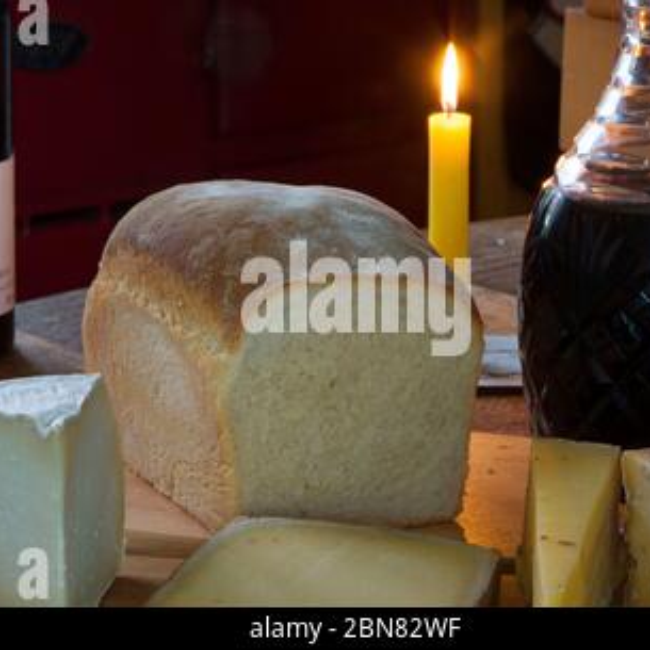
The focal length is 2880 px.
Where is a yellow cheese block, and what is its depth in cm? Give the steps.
Position in the image: (329, 567)
Edge pixels: (150, 602), (495, 567)
Apparent size = sqrt((495 - 150)**2 + (602 - 567)**2) = 347 px
Actual size ~ 12.4 cm
Depth = focal length * actual size / apparent size = 2880 * 12.4 / 347 = 102.9 cm
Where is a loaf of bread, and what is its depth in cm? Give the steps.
Position in the image: (275, 382)
Edge pixels: (109, 246), (459, 493)
Apparent size = sqrt((459 - 109)**2 + (493 - 246)**2) = 428 px
Actual size ~ 17.0 cm
Depth = focal length * actual size / apparent size = 2880 * 17.0 / 428 = 114.4 cm
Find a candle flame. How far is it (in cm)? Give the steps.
Position in the image: (450, 79)
Edge pixels: (450, 43), (450, 111)
Apparent size = 111 - 43 = 68 px
Actual size ~ 3.1 cm
Depth = focal length * actual size / apparent size = 2880 * 3.1 / 68 = 131.3 cm
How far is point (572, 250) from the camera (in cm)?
115.3
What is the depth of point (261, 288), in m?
1.117
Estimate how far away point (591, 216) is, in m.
1.149
